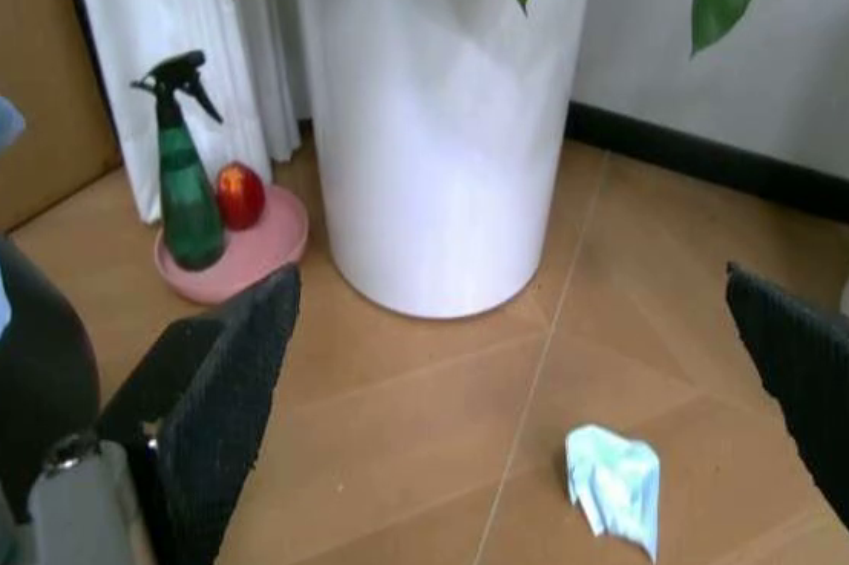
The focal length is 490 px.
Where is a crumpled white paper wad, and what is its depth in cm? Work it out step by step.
Location: (615, 486)
Opposite edges: (569, 494), (659, 494)
Apparent size = 659 - 569 = 90 px
Real size ≈ 9.6 cm
Depth = focal length * real size / apparent size = 490 * 9.6 / 90 = 52.3 cm
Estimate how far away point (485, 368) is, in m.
0.628
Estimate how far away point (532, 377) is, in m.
0.623
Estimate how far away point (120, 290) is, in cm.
67.8
